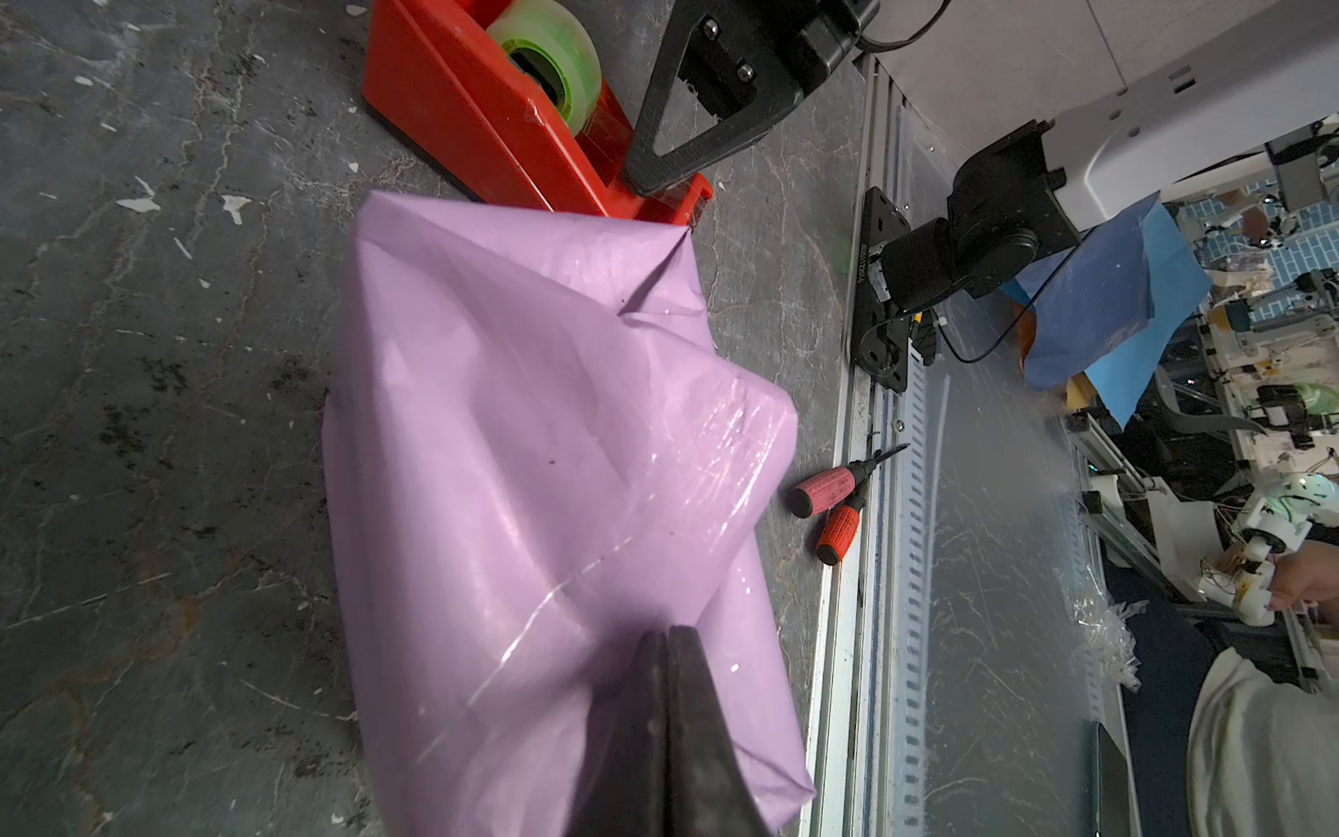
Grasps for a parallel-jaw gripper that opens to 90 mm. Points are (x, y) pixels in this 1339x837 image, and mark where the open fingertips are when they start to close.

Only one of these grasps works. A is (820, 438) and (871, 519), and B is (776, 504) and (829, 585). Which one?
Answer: A

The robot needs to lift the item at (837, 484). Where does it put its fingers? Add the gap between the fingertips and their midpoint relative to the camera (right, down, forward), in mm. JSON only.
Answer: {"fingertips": [[798, 455], [847, 561]], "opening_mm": 80, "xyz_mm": [108, 72, 327]}

